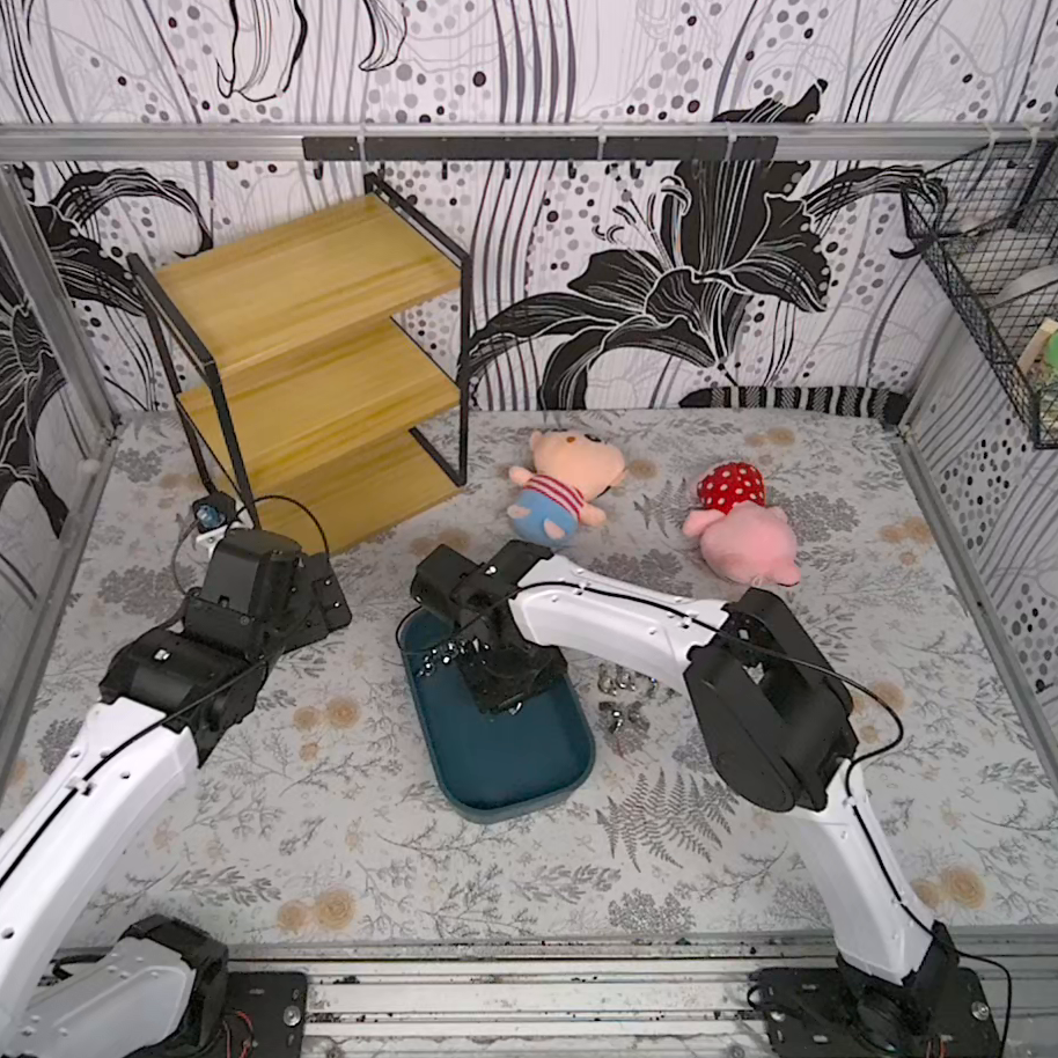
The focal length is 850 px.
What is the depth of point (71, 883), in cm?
44.8
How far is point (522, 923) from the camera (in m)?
0.807
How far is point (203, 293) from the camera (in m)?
0.878
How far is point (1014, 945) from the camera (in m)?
0.811
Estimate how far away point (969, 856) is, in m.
0.840
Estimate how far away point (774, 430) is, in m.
1.225
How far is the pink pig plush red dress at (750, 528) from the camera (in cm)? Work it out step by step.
Real size ≈ 18.3 cm
Edges: (698, 477), (801, 580)
Size in pixels = √((801 - 698)² + (580 - 477)²) = 146 px
Distance = focal length × real size / size in pixels = 850 × 18.3 / 146 = 106.5 cm
